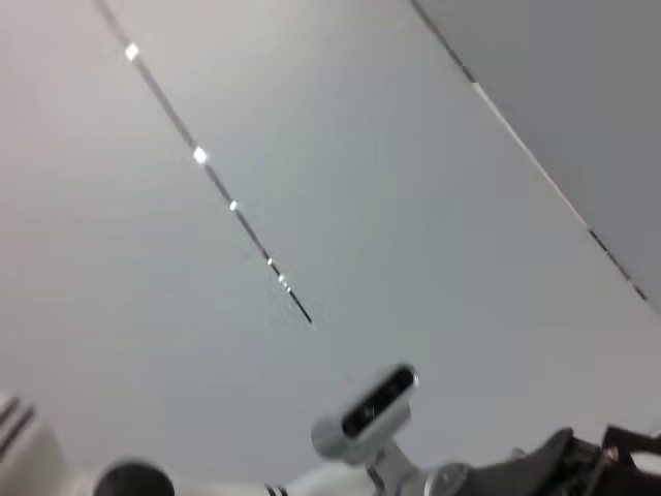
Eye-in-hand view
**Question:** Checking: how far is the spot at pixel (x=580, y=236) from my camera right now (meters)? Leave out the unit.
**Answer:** 0.932

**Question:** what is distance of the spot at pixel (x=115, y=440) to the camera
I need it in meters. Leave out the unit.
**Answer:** 0.852

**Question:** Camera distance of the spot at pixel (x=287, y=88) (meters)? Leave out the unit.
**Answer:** 0.964

